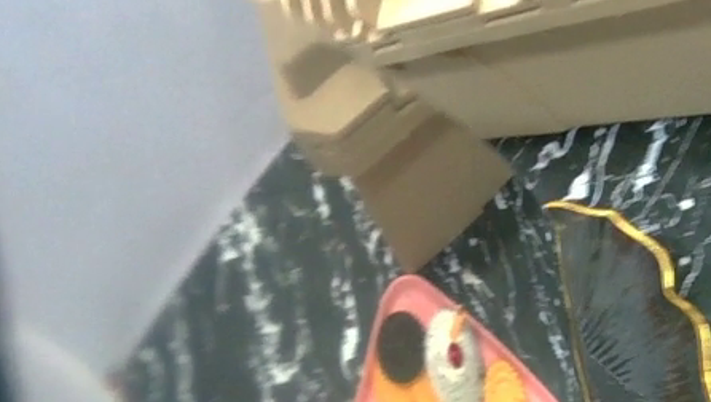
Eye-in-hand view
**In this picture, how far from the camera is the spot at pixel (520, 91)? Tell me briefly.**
17 inches from the camera.

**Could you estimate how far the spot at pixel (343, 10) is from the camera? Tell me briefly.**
About 15 inches.

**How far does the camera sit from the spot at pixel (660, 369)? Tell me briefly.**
Approximately 14 inches.

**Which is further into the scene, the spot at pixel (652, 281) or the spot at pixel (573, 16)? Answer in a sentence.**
It would be the spot at pixel (652, 281).

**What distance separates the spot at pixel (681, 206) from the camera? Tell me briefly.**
Close to 16 inches.

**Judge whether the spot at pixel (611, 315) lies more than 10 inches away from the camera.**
Yes

